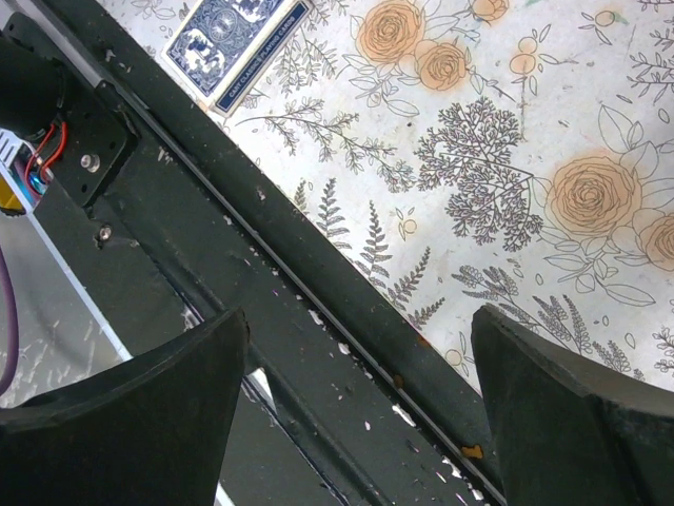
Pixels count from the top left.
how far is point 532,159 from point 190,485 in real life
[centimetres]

around 20.4 cm

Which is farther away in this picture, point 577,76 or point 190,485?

point 577,76

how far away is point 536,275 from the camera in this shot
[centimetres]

around 21.7 cm

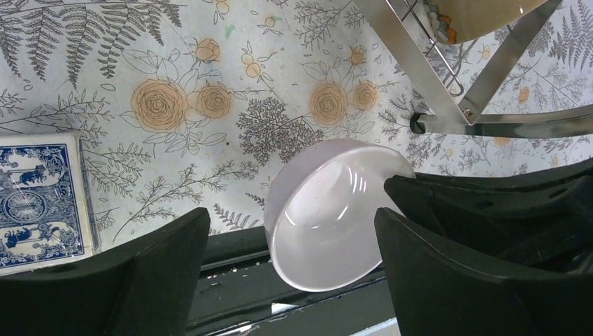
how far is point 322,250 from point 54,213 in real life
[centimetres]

around 18.9 cm

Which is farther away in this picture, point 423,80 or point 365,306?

point 365,306

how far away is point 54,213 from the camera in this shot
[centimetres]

around 20.1 cm

